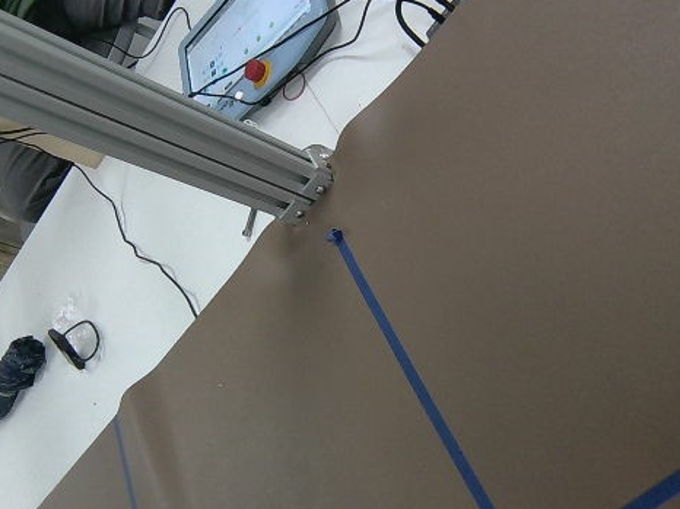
**Question:** So how far away from us is the point at (111, 395) in this picture? Roughly is fine. Tell me briefly.
**Answer:** About 105 cm from the camera.

**Question:** what is distance of the point at (374, 212) to the camera
Roughly is fine. Tell me briefly.
**Answer:** Approximately 60 cm.

**Question:** Kindly provide the distance between the point at (70, 439) and the point at (111, 395). Roughly is fine. Tell me briefly.
**Answer:** Roughly 14 cm in a straight line.

**Question:** 100 cm — is the point at (412, 225) closer than that to the camera? Reply YES or NO.
**Answer:** YES

**Question:** Which lies at the greater depth: the point at (140, 193) or the point at (531, 165)? Answer in a sentence.
**Answer:** It would be the point at (140, 193).

**Question:** depth from camera for the point at (606, 496)
Roughly is fine. Tell me briefly.
**Answer:** 41 cm, roughly.

**Question:** How far away from the viewer does the point at (70, 439) sit? Roughly is fine. Tell me briefly.
**Answer:** 112 cm from the camera.

